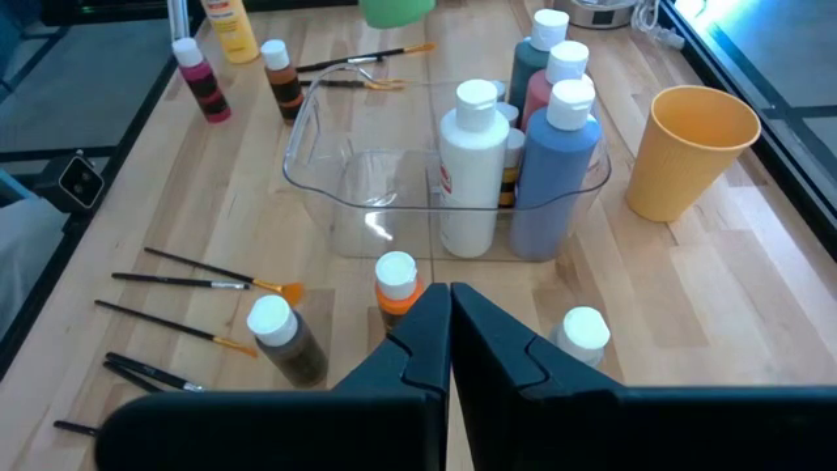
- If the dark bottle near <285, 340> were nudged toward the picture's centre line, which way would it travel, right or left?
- Right.
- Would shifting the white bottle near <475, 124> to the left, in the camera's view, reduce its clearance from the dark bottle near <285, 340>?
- Yes.
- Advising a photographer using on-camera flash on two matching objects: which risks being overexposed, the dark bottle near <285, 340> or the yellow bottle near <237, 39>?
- The dark bottle.
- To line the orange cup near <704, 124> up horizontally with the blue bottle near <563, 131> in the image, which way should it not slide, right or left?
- Right.
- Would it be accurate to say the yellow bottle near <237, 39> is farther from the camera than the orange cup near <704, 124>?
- Yes.
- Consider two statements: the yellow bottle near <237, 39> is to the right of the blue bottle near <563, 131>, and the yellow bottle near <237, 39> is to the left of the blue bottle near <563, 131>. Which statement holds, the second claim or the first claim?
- The second claim.
